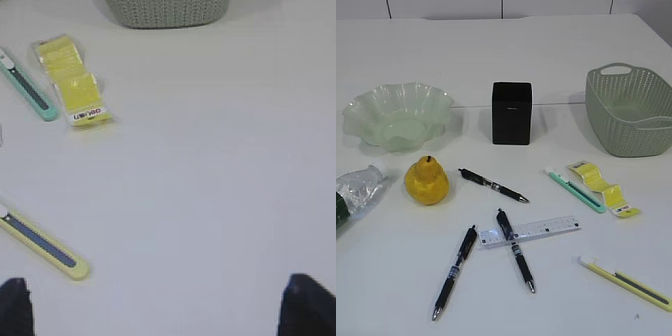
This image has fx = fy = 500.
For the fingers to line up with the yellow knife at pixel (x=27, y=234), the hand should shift 9 centimetres left.
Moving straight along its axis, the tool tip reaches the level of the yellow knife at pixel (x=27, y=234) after 23 centimetres.
